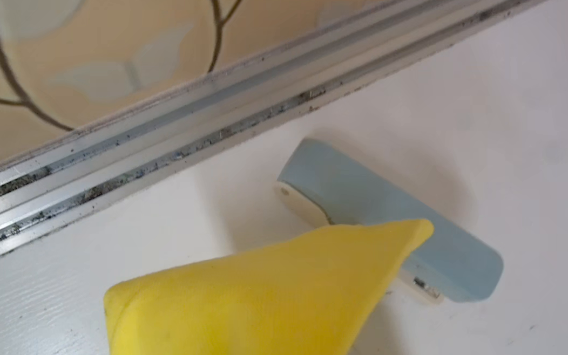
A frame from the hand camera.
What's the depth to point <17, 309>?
22.1 centimeters

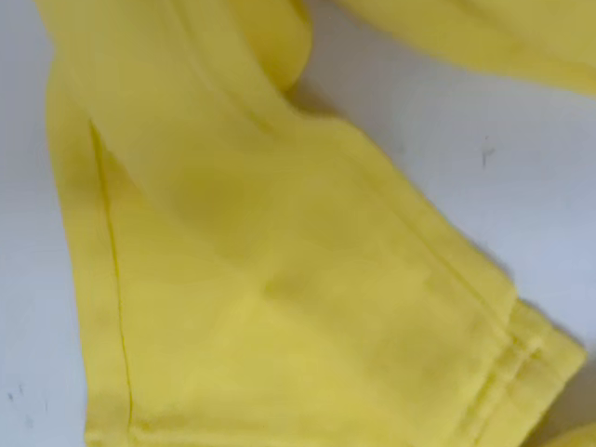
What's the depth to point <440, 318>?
21.5 centimeters

